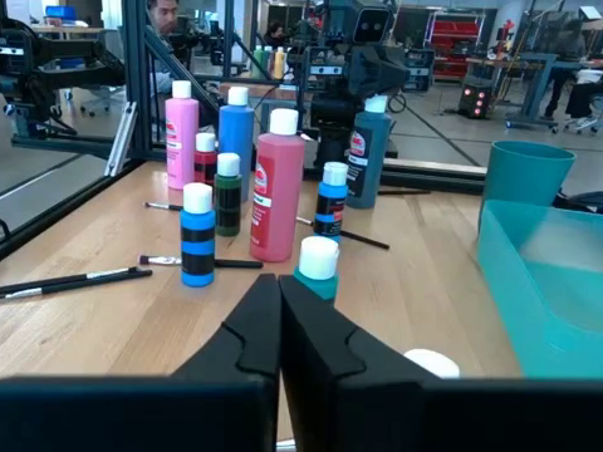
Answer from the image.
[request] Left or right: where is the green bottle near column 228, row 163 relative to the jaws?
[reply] My answer: left.
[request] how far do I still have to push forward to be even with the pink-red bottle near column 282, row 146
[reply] It's 12.0 in.
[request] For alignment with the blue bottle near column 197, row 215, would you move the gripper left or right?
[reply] The answer is left.
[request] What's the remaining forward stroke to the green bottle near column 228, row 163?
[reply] The green bottle near column 228, row 163: 15.0 in.
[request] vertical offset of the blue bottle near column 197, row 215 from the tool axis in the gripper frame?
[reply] For the arm to point straight at the blue bottle near column 197, row 215, its up/down shift in the gripper frame is 2.8 in down.
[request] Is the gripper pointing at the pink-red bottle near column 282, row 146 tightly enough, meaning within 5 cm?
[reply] yes
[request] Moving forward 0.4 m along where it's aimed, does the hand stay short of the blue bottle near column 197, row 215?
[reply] no
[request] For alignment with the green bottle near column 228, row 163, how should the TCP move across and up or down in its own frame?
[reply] It's 1.1 in to the left and 1.9 in down in the gripper's frame.
